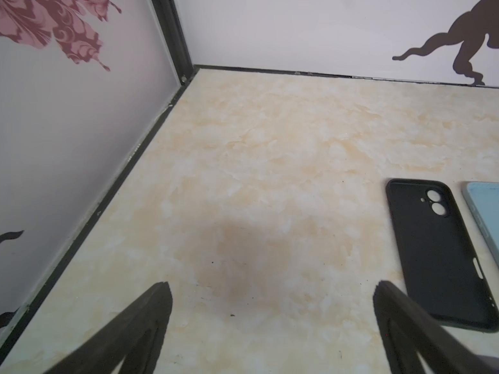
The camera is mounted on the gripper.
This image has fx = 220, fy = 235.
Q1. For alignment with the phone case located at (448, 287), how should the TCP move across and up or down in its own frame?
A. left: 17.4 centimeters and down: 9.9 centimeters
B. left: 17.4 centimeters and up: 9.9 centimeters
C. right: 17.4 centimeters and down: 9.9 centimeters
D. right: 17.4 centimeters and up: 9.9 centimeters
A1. C

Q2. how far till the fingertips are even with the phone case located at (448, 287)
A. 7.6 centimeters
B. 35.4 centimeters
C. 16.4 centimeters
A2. A

